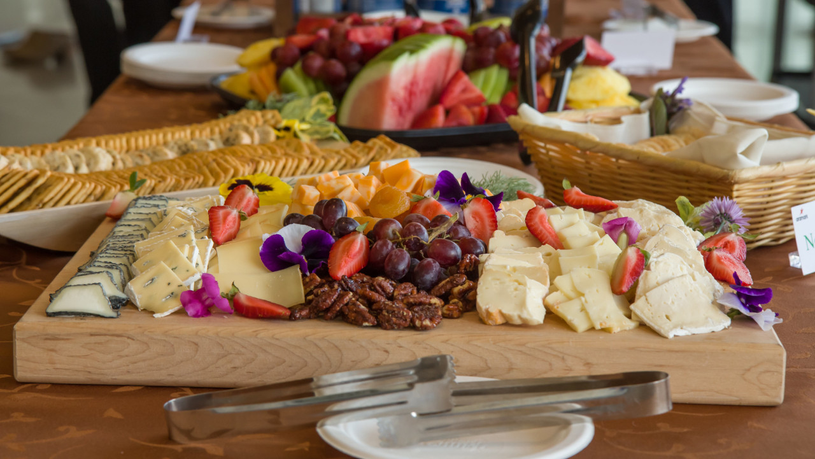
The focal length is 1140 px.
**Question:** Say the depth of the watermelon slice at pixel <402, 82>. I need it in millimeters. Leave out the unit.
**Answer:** 1310

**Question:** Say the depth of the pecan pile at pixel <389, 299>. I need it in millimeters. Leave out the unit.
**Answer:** 808

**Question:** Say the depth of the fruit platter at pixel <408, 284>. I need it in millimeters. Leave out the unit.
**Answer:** 813

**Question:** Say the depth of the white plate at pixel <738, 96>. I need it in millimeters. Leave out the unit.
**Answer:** 1436

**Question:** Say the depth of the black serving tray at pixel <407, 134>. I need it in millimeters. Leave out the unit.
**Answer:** 1224

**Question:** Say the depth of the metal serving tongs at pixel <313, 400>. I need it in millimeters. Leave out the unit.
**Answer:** 714

